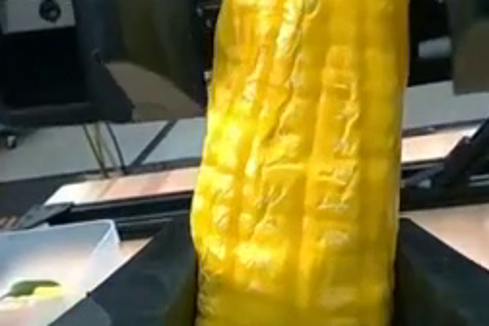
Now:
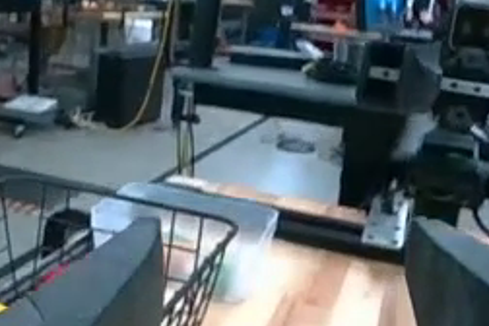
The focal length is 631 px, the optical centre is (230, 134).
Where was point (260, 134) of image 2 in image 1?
hidden
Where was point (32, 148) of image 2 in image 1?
[27, 154]
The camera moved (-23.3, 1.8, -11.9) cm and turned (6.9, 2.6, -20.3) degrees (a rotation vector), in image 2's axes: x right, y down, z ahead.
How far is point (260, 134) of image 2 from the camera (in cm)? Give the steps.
In image 1: hidden, so can't triangulate
Estimated depth ≈ 497.3 cm
